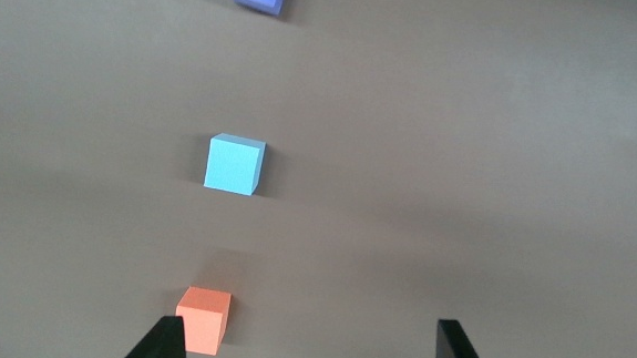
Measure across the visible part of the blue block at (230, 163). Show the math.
Actual size ≈ 6.2 cm
Edges: (208, 159), (259, 169)
Apparent size = √((259 - 208)² + (169 - 159)²) = 52 px
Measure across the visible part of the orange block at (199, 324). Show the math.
Actual size ≈ 8.2 cm
Edges: (194, 352), (206, 290)
Apparent size = √((206 - 194)² + (352 - 290)²) = 63 px
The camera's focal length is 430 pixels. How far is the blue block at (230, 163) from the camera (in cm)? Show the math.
Depth = focal length · actual size / apparent size = 430 · 6.2 / 52 = 51.3 cm
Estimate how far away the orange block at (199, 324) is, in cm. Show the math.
Depth = focal length · actual size / apparent size = 430 · 8.2 / 63 = 56.0 cm
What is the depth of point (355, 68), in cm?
57.0
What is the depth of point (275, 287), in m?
0.624
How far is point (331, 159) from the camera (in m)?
0.592
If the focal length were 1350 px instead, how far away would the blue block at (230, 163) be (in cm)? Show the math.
Depth = focal length · actual size / apparent size = 1350 · 6.2 / 52 = 161.0 cm
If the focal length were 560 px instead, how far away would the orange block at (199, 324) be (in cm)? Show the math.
Depth = focal length · actual size / apparent size = 560 · 8.2 / 63 = 72.9 cm
